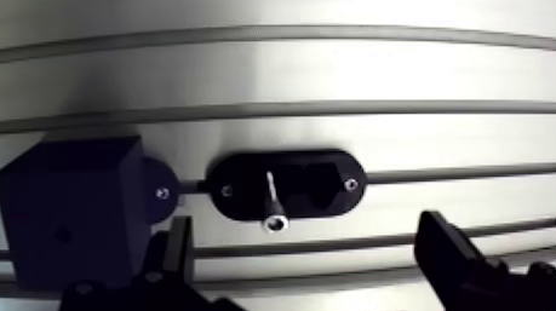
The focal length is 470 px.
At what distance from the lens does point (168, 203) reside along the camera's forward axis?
297 mm

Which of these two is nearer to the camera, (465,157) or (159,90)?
(159,90)

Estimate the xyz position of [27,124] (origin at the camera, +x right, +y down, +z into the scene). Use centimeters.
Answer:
(-17.2, -2.3, 28.8)

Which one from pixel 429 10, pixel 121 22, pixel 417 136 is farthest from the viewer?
pixel 417 136

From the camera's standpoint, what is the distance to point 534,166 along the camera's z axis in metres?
0.344

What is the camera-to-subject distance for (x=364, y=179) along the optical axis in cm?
30.5

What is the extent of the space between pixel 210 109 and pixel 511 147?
229mm

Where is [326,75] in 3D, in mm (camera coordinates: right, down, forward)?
(32, -51, 297)

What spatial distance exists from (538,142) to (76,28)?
0.348 metres

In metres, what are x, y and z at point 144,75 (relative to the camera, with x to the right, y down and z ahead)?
(-0.084, -0.051, 0.283)

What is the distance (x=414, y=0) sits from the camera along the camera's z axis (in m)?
0.289

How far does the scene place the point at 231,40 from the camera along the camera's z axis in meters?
0.286

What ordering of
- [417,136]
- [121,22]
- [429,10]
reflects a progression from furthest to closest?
1. [417,136]
2. [429,10]
3. [121,22]

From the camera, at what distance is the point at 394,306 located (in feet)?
1.122

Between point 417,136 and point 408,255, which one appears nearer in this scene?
point 417,136

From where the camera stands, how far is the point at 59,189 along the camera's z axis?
0.227 meters

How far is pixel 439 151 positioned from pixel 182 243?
23.4 centimetres

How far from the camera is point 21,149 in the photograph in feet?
0.932

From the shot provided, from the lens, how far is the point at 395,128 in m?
0.313

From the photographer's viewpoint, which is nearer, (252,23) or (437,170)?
(252,23)

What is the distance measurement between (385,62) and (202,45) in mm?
119

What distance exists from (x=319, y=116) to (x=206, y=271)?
136 mm

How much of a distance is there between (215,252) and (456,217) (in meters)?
0.185
